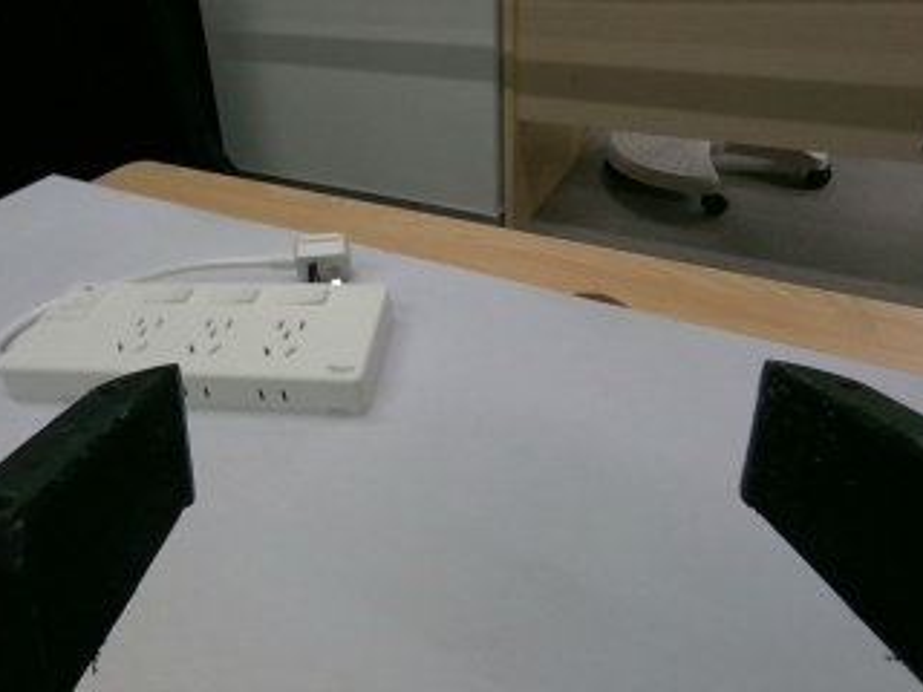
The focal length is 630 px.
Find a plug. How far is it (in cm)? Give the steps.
Pixel: (321, 249)
Edge pixels: (295, 258), (347, 258)
Apparent size = 347 - 295 = 52 px
Actual size: about 3.3 cm
Distance from the camera = focal length * actual size / apparent size = 630 * 3.3 / 52 = 40.0 cm
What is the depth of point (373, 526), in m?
0.273
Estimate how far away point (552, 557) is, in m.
0.253
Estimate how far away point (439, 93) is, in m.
1.526
